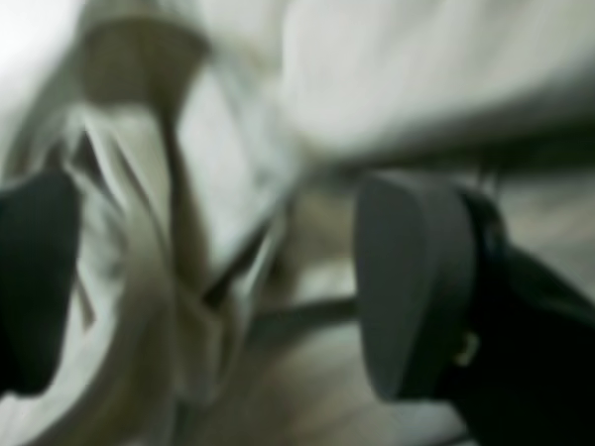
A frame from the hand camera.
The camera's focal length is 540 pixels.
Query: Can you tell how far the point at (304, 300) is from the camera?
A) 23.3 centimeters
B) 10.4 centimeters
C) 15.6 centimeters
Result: C)
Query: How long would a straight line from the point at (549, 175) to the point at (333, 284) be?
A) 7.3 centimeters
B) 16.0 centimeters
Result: A)
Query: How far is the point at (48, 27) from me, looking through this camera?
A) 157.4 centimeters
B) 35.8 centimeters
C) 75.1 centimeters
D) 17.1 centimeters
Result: D)
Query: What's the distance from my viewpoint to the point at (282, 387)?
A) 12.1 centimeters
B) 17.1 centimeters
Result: B)
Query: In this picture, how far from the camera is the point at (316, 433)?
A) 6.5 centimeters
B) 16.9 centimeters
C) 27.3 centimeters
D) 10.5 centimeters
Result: B)
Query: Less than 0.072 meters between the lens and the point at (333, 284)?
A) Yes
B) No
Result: B)
